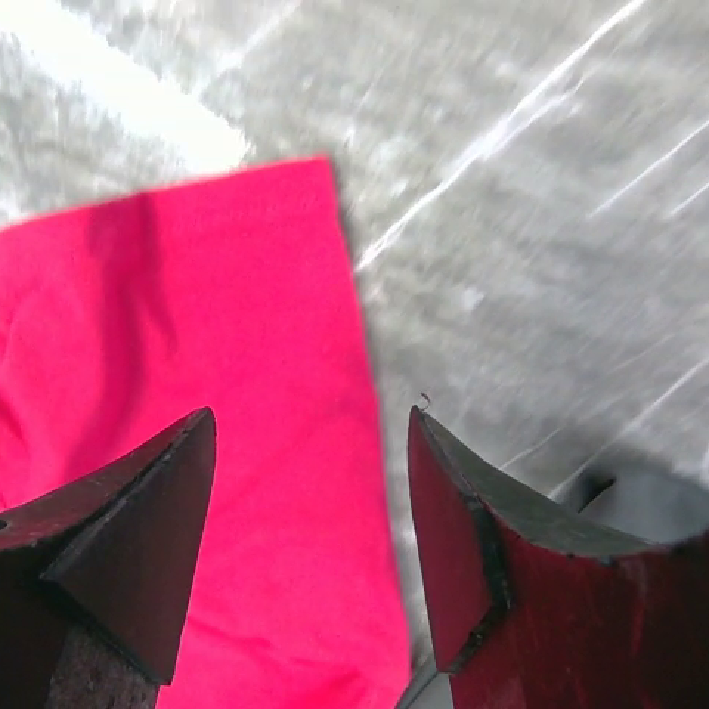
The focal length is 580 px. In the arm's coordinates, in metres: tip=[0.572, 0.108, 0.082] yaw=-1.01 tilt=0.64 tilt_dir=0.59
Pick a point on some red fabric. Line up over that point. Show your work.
Red fabric: at (135, 310)
Where the gripper would land: (319, 361)
Error right in the image ~ -0.063 m
Error up in the image ~ 0.020 m
Image right, in the arm's axes = (cos(yaw), sin(yaw)) = (cos(-1.01), sin(-1.01)) = (0.532, -0.847)
Image up, in the arm's axes = (-sin(yaw), cos(yaw)) = (0.847, 0.532)
Move = error right * image right + error up * image up = -0.063 * (0.532, -0.847) + 0.020 * (0.847, 0.532) = (-0.017, 0.064) m
New position = tip + move = (0.572, 0.108) + (-0.017, 0.064) = (0.555, 0.172) m
Distance to move = sqrt((-0.017)**2 + 0.064**2) = 0.066 m
Lined up before moving (within 0.02 m)? 0.066 >= 0.02, so no
